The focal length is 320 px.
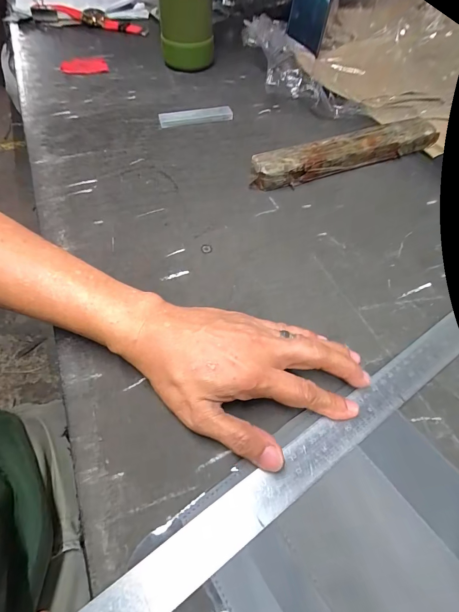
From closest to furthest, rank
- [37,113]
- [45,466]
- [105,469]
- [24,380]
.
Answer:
[105,469] < [45,466] < [37,113] < [24,380]

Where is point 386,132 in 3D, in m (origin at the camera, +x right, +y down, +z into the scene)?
(0.212, -0.235, 0.436)

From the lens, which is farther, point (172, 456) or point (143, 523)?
point (172, 456)

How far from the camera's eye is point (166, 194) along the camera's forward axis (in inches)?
15.51

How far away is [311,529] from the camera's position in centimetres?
20.7

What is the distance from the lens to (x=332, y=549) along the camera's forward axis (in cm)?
20.2

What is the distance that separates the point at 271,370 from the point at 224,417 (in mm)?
46

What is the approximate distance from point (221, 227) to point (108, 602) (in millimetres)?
321

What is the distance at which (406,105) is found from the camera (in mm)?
585

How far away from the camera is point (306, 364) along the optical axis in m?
0.240

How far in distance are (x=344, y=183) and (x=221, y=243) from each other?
199mm

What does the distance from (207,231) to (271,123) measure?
0.892 feet

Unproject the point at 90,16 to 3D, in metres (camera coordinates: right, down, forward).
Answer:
(-0.301, -0.627, 0.700)

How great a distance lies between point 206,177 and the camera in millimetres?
422

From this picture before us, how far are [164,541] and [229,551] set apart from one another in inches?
1.63

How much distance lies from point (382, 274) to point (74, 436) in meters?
0.320

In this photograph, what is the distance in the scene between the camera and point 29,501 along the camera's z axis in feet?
1.136

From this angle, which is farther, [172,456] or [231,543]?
[172,456]

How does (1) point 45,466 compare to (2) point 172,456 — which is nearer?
(2) point 172,456

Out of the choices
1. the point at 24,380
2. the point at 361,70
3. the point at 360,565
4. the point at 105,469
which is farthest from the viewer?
the point at 24,380

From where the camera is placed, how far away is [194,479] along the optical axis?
22.4cm

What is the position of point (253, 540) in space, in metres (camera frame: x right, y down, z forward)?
(0.015, 0.148, 0.203)

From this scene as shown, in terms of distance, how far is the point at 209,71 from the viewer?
612 mm
